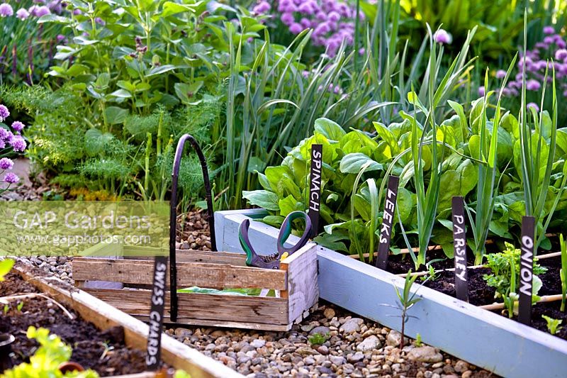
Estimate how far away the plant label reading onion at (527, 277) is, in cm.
293.2
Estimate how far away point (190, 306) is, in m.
3.111
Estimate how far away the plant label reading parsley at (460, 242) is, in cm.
303.0
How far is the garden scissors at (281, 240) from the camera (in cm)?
316.8
